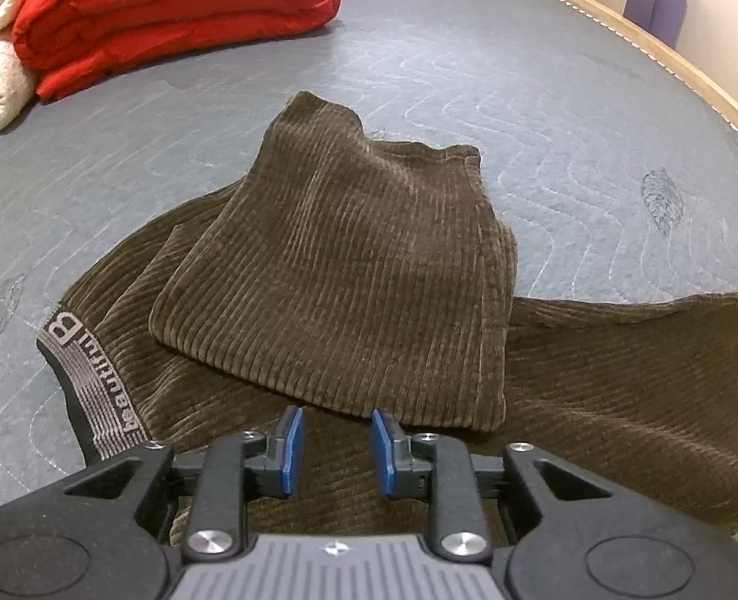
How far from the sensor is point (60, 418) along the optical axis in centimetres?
28.1

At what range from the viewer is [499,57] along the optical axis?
0.693 metres

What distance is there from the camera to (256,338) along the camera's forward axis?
0.954 ft

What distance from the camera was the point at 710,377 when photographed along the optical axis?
31.6 cm

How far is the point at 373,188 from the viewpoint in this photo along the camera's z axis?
15.17 inches

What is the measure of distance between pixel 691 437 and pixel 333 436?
0.306 metres

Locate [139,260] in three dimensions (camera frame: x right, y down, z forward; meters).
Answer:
(-0.200, -0.036, 0.341)

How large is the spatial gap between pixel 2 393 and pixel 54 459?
0.099m

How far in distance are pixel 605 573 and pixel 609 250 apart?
442 mm

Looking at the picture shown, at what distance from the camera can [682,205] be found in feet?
1.591

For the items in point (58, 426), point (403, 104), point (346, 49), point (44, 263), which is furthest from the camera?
point (346, 49)

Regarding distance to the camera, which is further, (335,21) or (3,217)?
(335,21)

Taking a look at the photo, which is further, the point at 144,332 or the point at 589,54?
the point at 589,54

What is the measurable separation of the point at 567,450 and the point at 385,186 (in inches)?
10.67

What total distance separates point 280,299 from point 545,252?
0.261 meters

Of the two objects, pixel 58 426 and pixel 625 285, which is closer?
pixel 58 426

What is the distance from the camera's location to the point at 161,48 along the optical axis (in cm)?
61.8

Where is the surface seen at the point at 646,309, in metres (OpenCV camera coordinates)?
(0.266, 0.006, 0.355)

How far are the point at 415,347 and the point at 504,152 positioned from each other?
1.083 ft

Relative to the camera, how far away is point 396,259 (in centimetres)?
33.0

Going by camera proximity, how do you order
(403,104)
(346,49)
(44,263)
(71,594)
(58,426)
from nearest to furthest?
(71,594)
(58,426)
(44,263)
(403,104)
(346,49)

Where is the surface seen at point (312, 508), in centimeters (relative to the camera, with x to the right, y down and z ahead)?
(-3.3, 12.8, 24.3)

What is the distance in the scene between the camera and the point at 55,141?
0.513 metres
